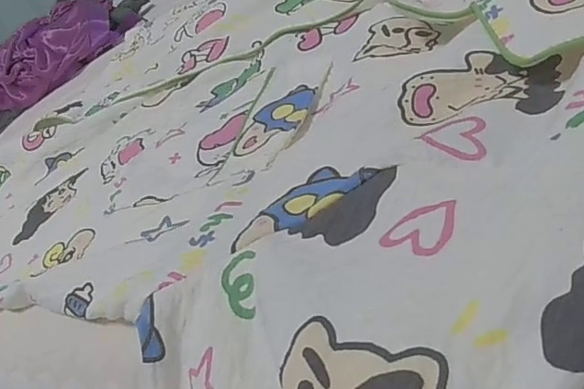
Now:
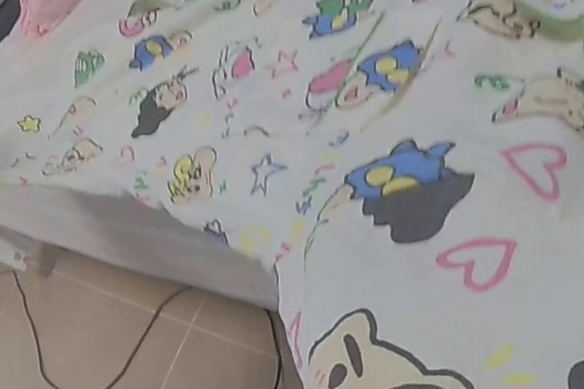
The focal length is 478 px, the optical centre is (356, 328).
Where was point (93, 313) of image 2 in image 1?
out of view
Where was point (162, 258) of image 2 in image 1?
out of view
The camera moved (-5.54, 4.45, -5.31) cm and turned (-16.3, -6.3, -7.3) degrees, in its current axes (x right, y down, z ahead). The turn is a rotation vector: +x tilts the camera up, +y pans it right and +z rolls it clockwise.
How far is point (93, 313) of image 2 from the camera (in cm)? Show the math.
Match in image 1: out of view, so can't triangulate
Depth: about 95.9 cm
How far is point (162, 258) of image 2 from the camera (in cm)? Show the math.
Match in image 1: out of view, so can't triangulate
Depth: about 45.1 cm
